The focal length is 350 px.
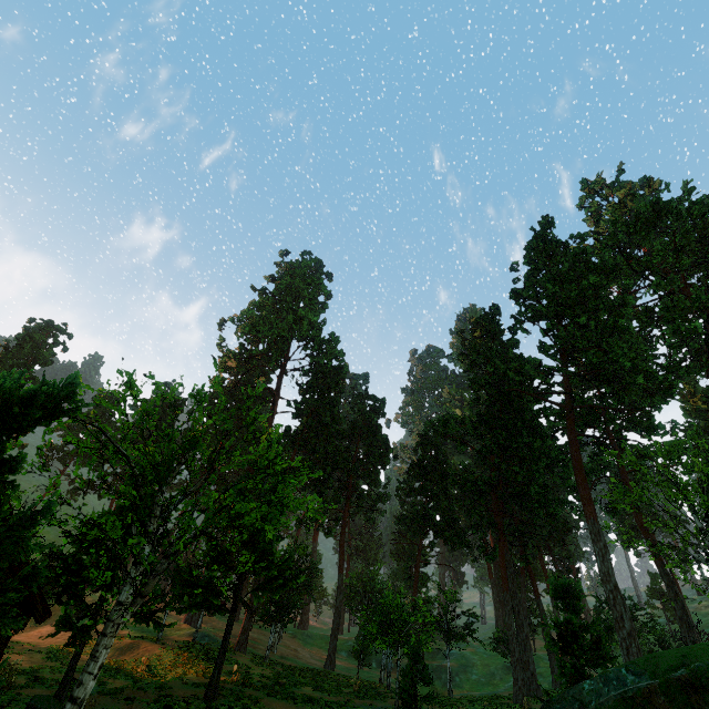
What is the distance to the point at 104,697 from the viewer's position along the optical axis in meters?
14.0

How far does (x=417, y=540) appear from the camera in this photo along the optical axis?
58094 millimetres

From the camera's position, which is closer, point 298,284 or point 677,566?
point 677,566

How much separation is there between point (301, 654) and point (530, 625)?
101ft

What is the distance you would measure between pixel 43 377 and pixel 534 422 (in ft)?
119

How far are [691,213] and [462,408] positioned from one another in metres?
48.2

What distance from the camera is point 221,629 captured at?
3747cm

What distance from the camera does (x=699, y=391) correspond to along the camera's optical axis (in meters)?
52.5

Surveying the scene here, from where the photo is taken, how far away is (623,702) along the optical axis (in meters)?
10.4

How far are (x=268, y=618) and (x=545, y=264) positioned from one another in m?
43.8

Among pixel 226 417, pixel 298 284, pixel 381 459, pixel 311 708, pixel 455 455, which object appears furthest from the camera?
pixel 455 455

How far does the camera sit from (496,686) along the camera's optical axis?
36.8 m

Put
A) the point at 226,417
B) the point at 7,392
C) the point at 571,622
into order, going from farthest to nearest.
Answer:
the point at 571,622
the point at 226,417
the point at 7,392

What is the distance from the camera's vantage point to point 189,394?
11.6 metres

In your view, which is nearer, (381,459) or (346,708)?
(346,708)

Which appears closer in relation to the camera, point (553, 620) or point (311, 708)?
point (553, 620)

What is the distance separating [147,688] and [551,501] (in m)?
29.6

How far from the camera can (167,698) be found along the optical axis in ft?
47.8

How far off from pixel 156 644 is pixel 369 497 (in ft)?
81.1

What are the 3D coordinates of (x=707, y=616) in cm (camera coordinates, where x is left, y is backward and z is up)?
(-5620, -5647, -4173)

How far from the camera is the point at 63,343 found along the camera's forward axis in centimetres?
5756

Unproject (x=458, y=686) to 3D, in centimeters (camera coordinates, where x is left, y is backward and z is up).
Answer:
(-1080, -3697, -3460)

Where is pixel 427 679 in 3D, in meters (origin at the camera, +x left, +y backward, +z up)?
(-3.32, -16.22, -14.88)
